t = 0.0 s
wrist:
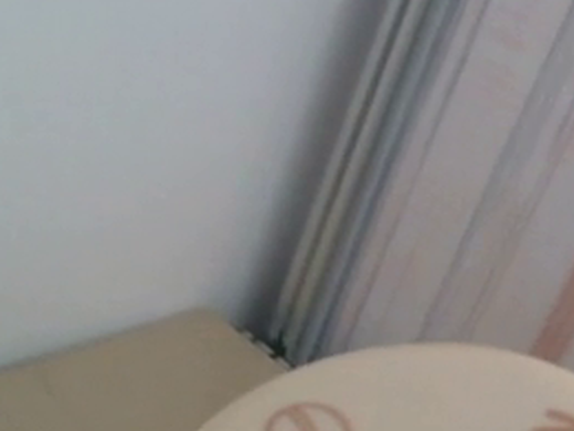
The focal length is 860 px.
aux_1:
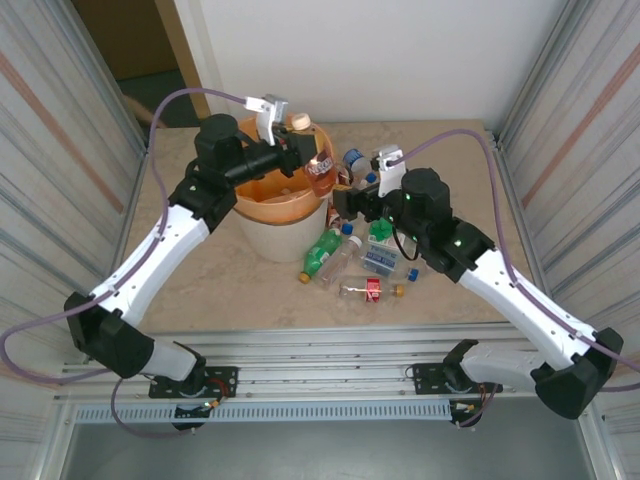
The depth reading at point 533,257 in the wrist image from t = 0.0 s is 74.8 cm.
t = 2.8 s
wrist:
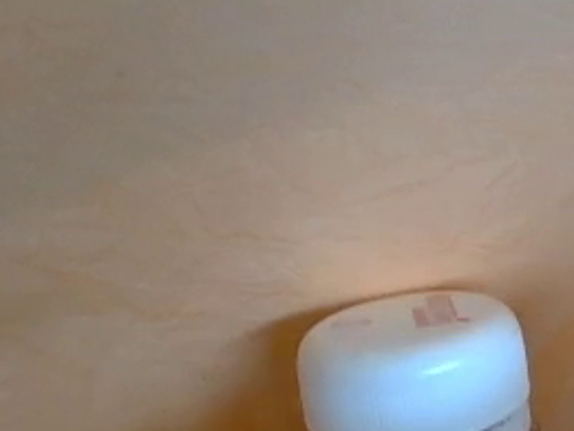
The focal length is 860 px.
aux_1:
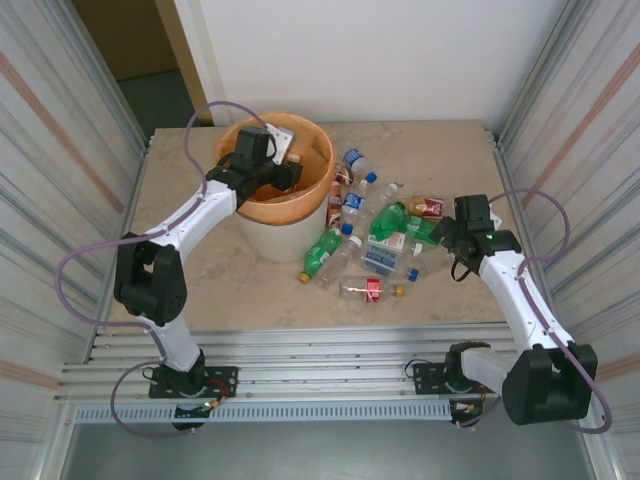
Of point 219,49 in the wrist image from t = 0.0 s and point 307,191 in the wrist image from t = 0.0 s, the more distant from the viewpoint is point 307,191 in the wrist image from t = 0.0 s.
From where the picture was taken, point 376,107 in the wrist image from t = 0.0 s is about 81.9 cm away.
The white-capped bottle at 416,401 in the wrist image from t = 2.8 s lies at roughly 9.5 cm from the camera.
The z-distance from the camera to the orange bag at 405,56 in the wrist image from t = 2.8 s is 8.7 cm.
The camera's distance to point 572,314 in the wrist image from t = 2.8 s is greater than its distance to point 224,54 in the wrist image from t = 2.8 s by 3.0 cm.
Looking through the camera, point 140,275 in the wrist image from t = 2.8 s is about 10.6 cm away.
